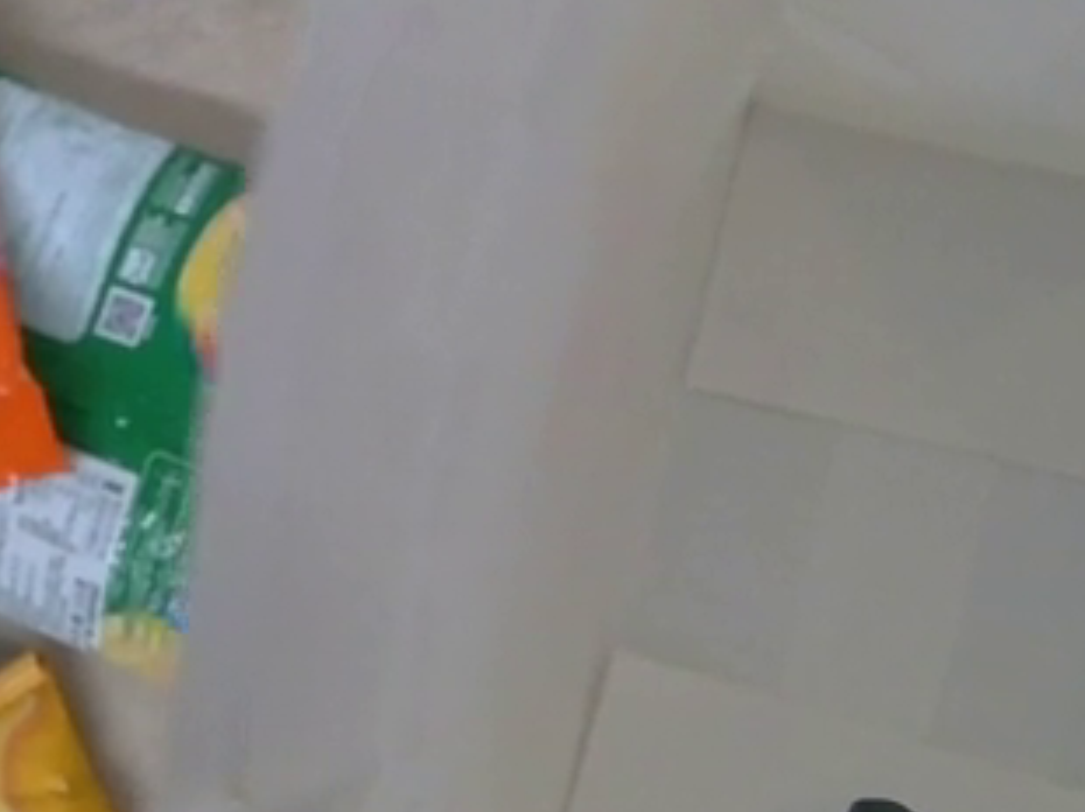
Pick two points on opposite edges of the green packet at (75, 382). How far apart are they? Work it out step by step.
True span ~ 12.6 cm
Edge pixels: (42, 630), (111, 120)
Span in pixels = sqrt((111 - 42)**2 + (630 - 120)**2) = 515 px
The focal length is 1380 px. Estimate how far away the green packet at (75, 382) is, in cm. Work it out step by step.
Distance = focal length * true span / span in pixels = 1380 * 12.6 / 515 = 33.8 cm
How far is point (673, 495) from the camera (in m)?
0.327
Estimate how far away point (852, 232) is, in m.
0.327
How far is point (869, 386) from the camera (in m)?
0.322
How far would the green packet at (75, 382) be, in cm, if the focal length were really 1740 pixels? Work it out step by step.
Distance = focal length * true span / span in pixels = 1740 * 12.6 / 515 = 42.6 cm
